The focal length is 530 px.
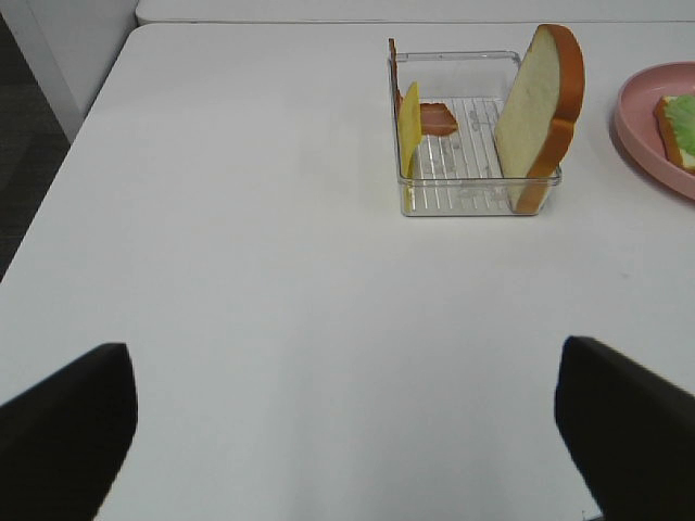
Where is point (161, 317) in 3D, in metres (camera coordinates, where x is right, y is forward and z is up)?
(-0.140, 0.410, -0.061)

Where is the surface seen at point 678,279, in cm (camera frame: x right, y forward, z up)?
(26.5, 43.1, -3.4)

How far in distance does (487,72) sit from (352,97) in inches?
5.71

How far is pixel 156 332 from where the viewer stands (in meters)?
0.401

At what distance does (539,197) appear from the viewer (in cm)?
45.5

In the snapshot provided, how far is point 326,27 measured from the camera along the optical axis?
68.2 cm

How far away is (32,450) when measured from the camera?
0.273ft

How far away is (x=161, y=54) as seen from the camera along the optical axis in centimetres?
64.5

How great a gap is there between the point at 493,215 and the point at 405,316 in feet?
0.439

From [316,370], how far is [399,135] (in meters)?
0.223

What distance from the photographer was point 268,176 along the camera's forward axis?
51.1 centimetres

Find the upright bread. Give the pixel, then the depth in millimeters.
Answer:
(538, 109), 432 millimeters

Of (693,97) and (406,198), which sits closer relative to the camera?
(406,198)

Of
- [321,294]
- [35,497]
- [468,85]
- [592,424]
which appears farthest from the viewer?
[468,85]

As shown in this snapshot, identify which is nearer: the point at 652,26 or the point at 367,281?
the point at 367,281

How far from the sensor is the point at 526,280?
1.414ft

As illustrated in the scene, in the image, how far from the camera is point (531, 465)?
339 millimetres

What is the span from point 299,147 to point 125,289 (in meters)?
0.214
